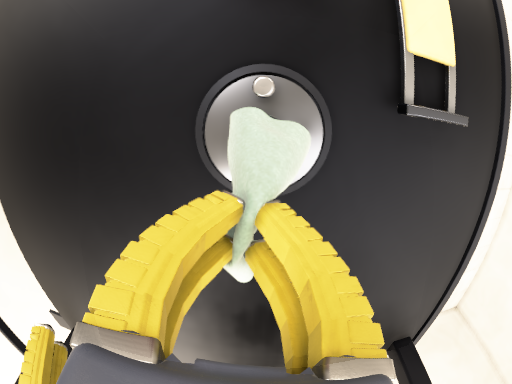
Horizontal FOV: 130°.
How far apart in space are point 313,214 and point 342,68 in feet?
0.669

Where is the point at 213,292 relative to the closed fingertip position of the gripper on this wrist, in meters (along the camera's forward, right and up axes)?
(0.237, -0.071, -0.161)

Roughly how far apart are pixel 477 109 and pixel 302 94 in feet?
1.110

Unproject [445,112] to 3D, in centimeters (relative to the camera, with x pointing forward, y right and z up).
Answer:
(21.5, 25.5, 10.7)

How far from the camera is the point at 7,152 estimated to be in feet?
0.900

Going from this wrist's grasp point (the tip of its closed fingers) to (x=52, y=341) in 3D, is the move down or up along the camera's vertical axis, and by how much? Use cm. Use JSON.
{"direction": "down", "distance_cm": 10.1}

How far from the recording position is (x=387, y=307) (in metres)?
0.412

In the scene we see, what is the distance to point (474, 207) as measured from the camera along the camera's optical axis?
12.36 inches

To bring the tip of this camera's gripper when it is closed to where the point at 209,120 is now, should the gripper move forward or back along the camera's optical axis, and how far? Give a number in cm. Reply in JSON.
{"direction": "forward", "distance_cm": 10.5}

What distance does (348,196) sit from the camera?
0.306 metres

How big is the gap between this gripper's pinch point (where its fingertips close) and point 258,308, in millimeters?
324

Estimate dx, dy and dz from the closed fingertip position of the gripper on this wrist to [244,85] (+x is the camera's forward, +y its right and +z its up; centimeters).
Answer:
(8.9, -0.6, 14.3)

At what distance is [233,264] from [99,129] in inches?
11.28

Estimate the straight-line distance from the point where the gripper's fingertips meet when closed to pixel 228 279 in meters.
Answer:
0.260

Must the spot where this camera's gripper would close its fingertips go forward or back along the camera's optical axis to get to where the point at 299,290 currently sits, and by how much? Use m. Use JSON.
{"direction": "back", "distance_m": 0.055}

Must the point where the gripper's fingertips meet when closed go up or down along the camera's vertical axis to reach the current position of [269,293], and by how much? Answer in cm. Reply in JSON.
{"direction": "down", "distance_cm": 3.4}

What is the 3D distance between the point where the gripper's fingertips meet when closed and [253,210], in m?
0.023

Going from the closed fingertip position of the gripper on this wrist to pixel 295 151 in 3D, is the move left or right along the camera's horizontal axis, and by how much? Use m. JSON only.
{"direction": "right", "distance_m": 0.036}

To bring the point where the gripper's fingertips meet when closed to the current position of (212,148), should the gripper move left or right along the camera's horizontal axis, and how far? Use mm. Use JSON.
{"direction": "left", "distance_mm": 44}

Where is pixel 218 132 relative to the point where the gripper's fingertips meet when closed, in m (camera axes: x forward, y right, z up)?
(0.108, -0.036, 0.092)
